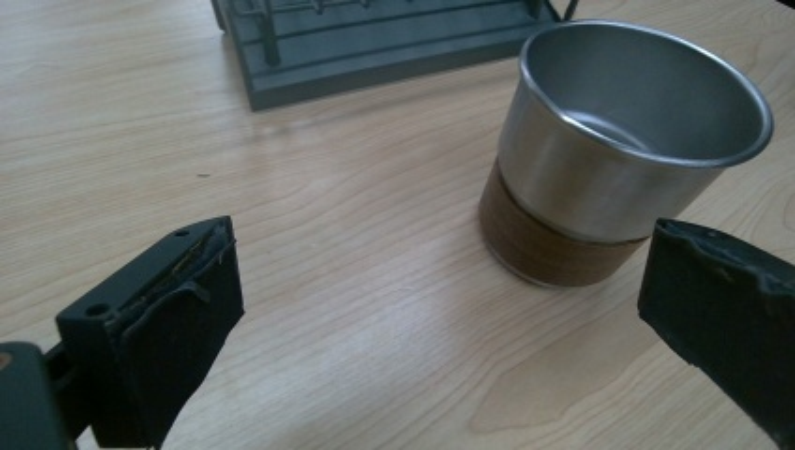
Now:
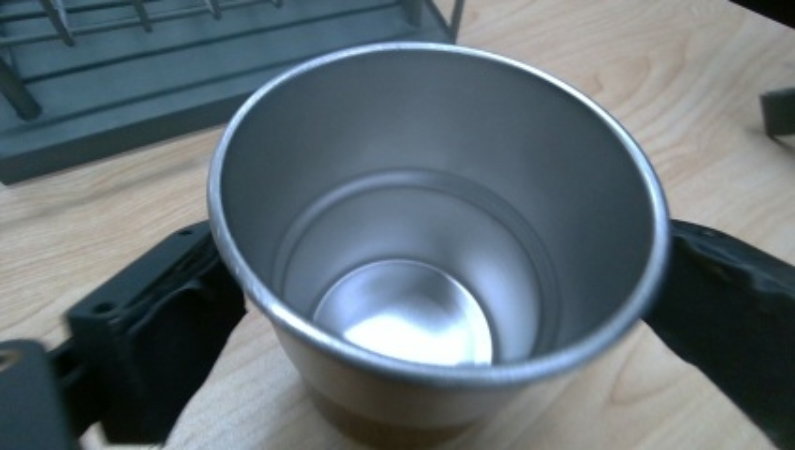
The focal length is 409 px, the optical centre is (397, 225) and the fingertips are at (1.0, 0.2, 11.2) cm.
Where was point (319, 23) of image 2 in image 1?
[458, 11]
